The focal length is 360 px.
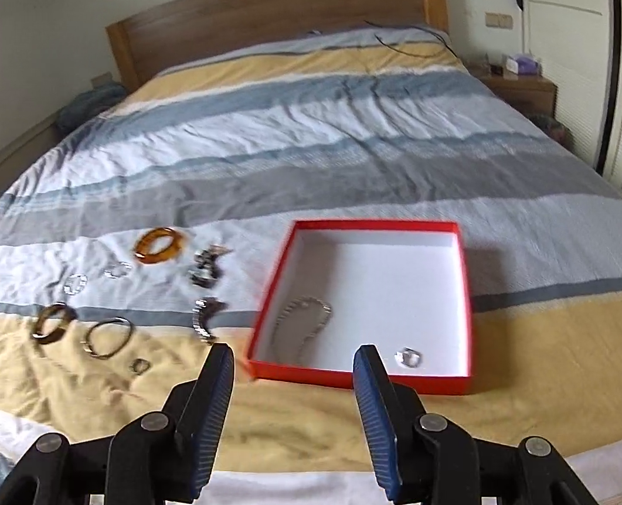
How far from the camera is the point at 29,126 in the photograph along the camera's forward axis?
1503 mm

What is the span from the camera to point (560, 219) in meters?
0.427

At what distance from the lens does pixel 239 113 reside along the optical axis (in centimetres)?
100.1

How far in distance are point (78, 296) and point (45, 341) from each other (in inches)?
3.60

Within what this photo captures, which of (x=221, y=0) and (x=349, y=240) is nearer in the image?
(x=349, y=240)

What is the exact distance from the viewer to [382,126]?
2.525ft

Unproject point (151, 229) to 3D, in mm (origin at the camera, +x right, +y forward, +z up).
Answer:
(-265, 562, 40)

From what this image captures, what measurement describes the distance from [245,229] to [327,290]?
18.0 cm

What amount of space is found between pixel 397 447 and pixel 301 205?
1.604ft

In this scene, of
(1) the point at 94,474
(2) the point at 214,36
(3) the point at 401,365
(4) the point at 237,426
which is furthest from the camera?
(2) the point at 214,36

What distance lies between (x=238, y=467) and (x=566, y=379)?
310mm

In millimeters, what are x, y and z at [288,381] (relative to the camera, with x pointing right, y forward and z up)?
(-21, 323, -120)

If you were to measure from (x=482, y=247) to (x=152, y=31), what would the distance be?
201.4cm

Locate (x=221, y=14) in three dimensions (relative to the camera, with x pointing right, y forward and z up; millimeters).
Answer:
(-450, 1544, 1247)

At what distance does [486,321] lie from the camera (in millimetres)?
338

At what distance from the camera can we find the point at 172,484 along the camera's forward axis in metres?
0.060

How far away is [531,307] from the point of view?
33.4 centimetres

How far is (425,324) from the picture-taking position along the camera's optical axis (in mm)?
354

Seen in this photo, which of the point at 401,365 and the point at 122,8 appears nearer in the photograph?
the point at 401,365

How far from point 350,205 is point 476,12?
1773 millimetres

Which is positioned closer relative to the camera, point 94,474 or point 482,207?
point 94,474

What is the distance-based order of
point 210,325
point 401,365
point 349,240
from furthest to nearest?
point 349,240
point 210,325
point 401,365

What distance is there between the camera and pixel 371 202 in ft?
1.714
